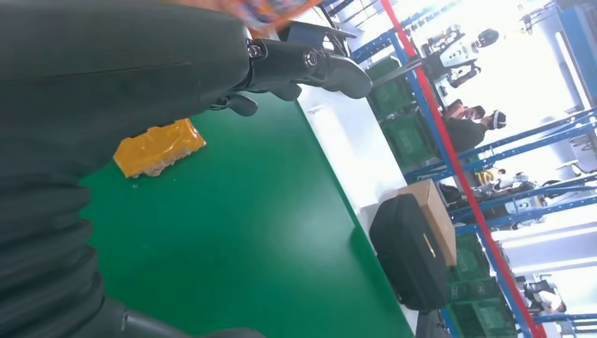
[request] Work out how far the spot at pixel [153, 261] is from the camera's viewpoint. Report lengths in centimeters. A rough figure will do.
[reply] 32 centimeters.
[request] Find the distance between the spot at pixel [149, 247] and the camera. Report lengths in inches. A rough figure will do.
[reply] 13 inches.
